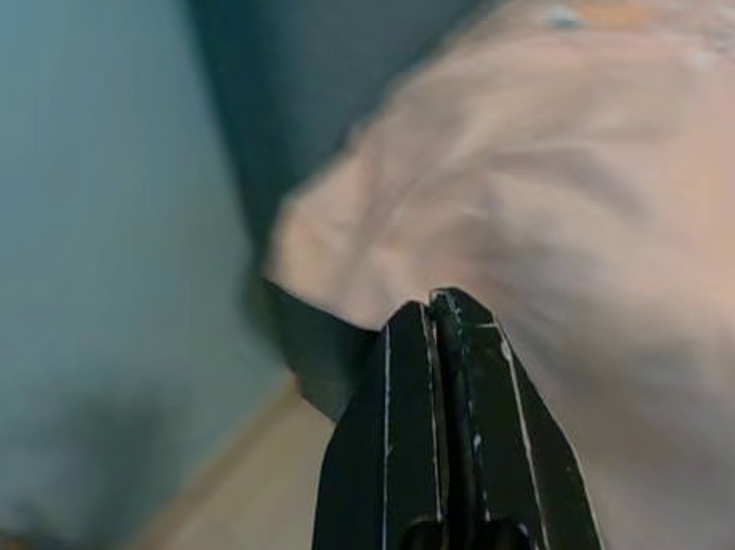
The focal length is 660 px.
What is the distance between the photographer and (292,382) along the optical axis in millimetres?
891

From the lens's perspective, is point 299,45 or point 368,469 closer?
point 368,469

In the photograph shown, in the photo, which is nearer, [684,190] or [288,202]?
[684,190]

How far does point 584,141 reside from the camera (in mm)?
414

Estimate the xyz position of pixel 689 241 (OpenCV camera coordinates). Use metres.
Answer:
(0.193, -0.020, 0.386)

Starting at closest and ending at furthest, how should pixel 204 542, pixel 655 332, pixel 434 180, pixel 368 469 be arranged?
pixel 368 469 < pixel 655 332 < pixel 434 180 < pixel 204 542

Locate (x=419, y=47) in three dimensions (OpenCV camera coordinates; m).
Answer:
(0.041, -0.176, 0.501)

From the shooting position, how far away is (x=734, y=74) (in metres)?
0.451

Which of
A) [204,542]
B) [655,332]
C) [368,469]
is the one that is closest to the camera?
[368,469]

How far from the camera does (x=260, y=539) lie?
0.824 m

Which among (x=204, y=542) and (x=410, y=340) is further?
(x=204, y=542)

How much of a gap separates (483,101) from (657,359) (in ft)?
0.664

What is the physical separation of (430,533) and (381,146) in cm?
42.2

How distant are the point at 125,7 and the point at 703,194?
372 millimetres

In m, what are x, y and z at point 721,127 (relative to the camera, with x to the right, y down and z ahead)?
(0.236, -0.098, 0.425)

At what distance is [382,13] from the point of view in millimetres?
441

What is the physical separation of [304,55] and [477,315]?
1.132 feet

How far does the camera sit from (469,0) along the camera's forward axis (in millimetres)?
525

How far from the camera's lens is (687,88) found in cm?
44.0

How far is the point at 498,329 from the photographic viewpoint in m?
0.091

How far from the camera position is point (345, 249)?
1.558 ft

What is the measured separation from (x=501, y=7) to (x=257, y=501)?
25.41 inches
